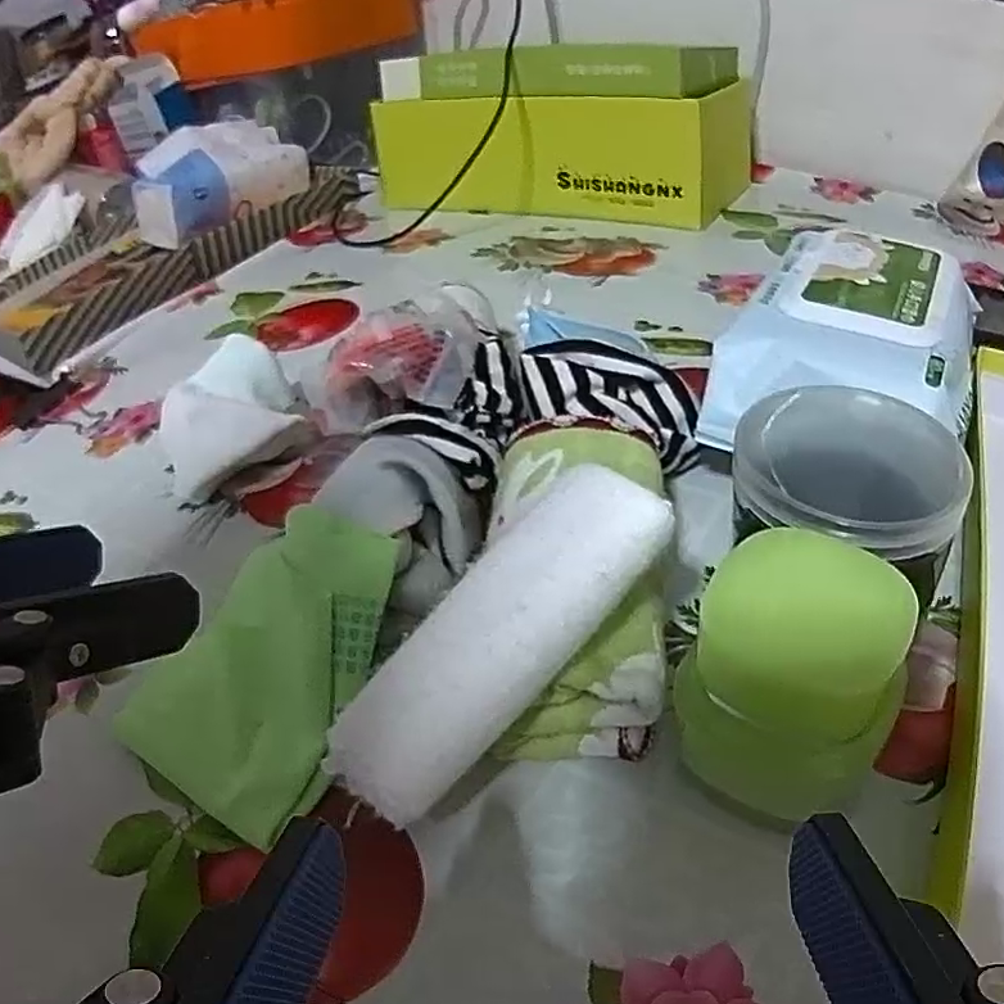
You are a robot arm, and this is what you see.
Input: From the camera's view, to reach the white towel at (x=560, y=568), which way must the green cloth at (x=231, y=719) travel horizontally?
Output: right
Input: The white towel at (x=560, y=568) remains still. In the picture, must the green cloth at (x=231, y=719) travel down or up to get to it?
Output: up
